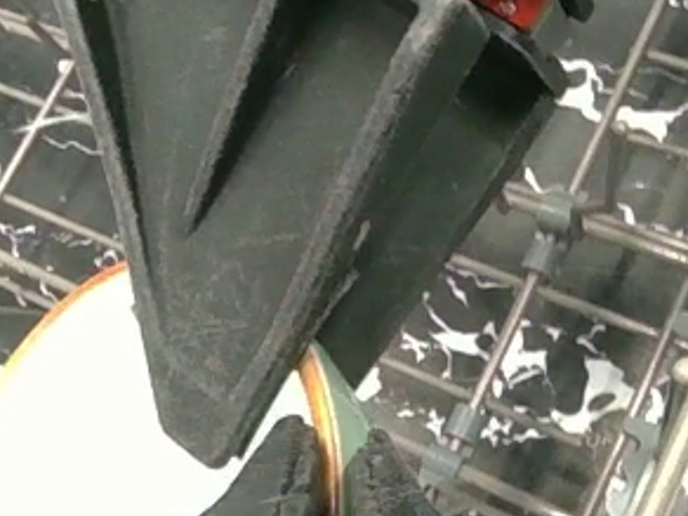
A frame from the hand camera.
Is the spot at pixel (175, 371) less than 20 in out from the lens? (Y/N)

Y.

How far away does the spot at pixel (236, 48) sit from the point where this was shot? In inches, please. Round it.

About 6 in from the camera.

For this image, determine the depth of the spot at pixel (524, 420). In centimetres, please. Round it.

It's about 34 cm away.

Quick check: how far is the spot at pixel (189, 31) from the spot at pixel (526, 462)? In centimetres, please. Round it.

My estimate is 22 cm.

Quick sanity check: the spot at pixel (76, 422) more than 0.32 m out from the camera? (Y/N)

N.

